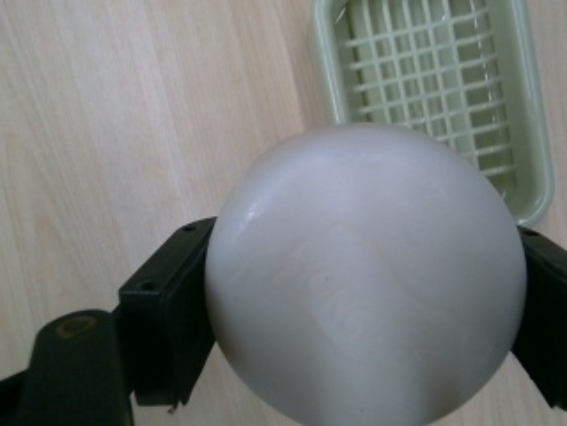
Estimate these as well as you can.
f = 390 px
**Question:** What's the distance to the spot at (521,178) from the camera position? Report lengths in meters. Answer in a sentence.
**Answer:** The spot at (521,178) has a depth from the camera of 0.158 m.

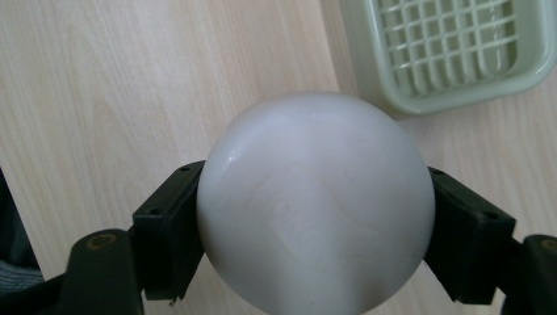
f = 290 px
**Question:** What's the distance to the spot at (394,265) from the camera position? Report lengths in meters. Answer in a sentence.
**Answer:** The spot at (394,265) has a depth from the camera of 0.070 m.

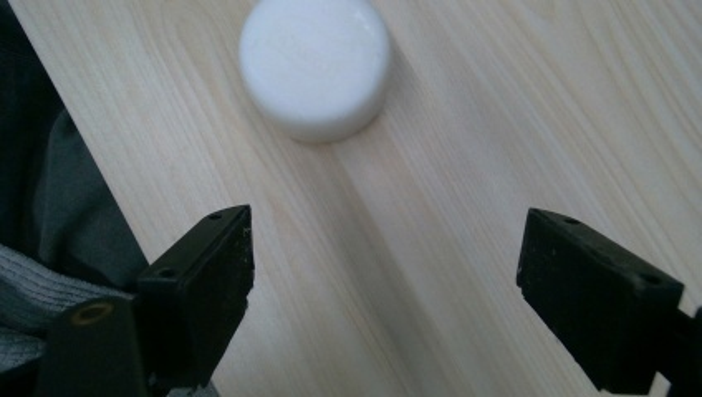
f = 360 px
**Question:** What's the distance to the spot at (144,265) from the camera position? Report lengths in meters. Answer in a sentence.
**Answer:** The spot at (144,265) has a depth from the camera of 0.282 m.

